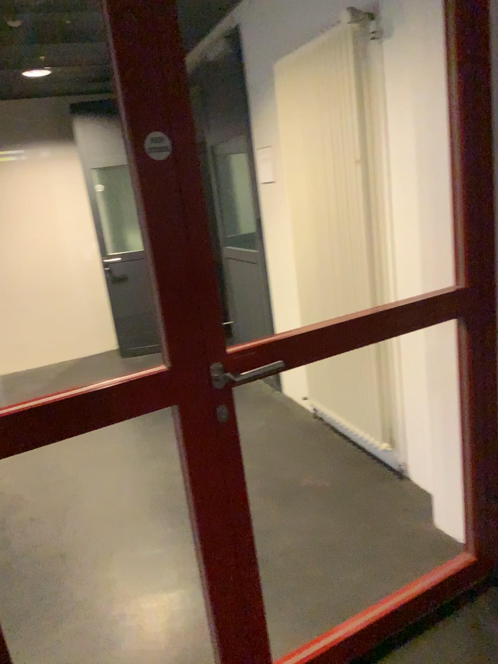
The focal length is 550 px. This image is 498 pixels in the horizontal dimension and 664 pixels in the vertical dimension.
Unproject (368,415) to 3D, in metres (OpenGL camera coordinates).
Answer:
(0.63, -0.47, -2.88)

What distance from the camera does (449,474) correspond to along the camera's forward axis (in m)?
2.21

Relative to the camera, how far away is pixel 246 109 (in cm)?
355

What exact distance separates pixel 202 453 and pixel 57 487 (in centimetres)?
206

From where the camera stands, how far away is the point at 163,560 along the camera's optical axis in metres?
2.35

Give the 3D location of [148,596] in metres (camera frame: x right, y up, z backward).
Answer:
(-0.39, -1.06, -2.15)

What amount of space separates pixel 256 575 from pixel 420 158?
1.59 m

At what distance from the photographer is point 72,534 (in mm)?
2639

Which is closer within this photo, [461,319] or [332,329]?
[332,329]

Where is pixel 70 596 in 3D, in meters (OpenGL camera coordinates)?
(-0.72, -1.09, -2.22)

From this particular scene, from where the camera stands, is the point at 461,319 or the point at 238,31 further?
the point at 238,31

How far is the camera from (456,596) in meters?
1.89

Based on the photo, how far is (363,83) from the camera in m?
2.34

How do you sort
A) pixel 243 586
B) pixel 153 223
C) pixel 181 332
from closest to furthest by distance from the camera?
pixel 153 223 < pixel 181 332 < pixel 243 586

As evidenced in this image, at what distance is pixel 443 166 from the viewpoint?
1893 millimetres

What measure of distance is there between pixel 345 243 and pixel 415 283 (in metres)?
0.58

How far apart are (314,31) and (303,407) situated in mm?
2209

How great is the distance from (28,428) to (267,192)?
2.70 metres

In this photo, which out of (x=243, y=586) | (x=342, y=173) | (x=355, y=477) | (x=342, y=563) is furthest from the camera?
(x=355, y=477)

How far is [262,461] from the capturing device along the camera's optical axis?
10.1ft

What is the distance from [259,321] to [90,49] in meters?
2.19

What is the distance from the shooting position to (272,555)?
2303 mm

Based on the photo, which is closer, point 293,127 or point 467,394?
point 467,394
